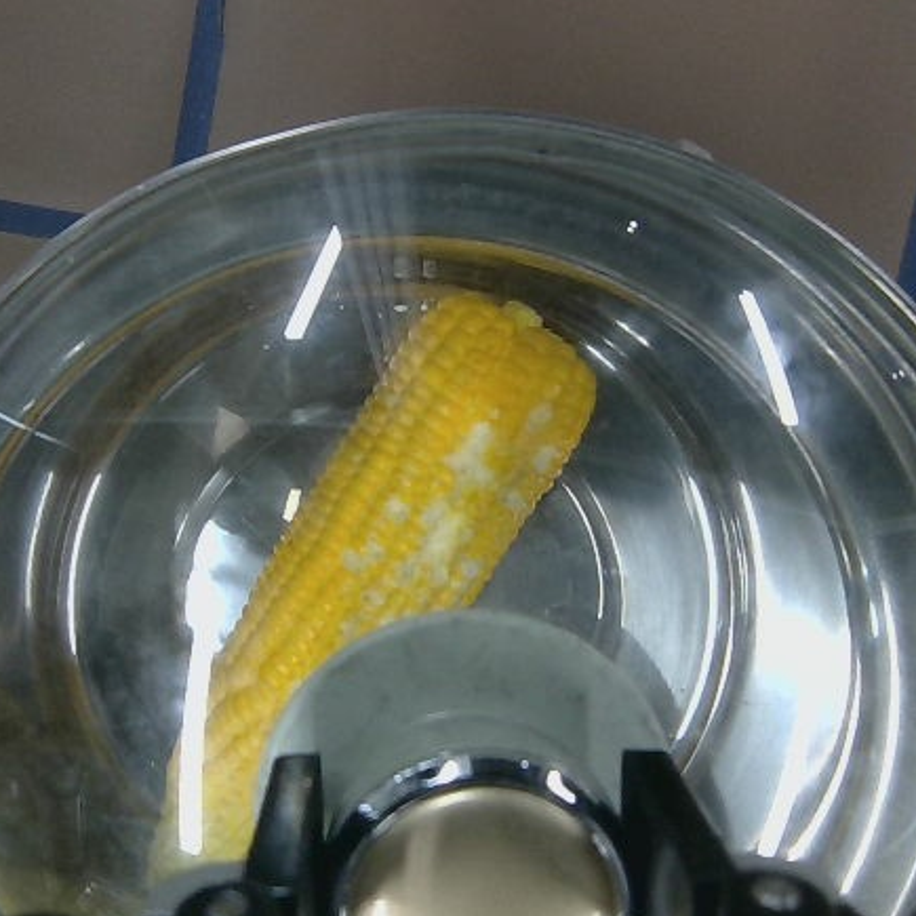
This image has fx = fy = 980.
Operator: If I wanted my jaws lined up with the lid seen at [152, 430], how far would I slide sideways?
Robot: 3.2 in to the left
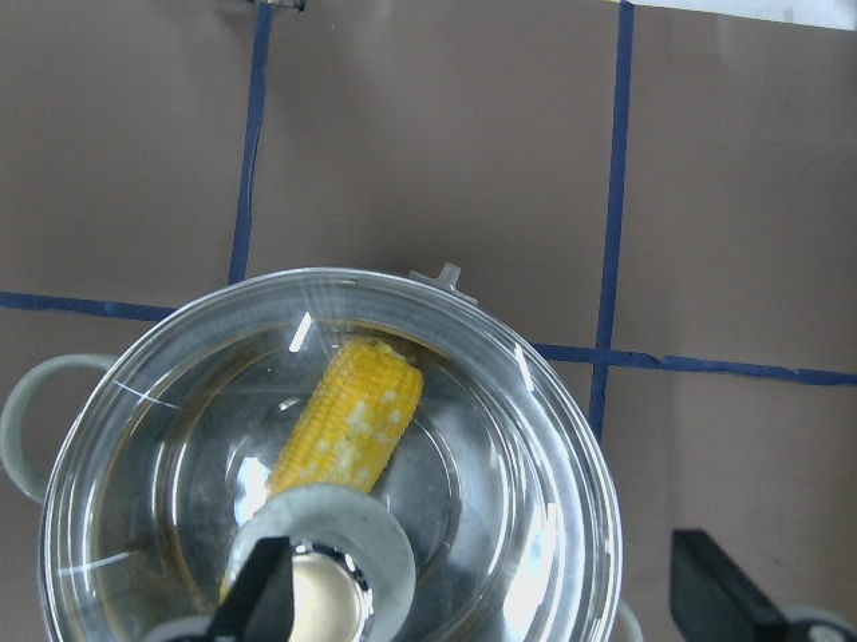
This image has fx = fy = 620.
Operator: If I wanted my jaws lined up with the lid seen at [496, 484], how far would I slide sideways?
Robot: 1.0 in to the right
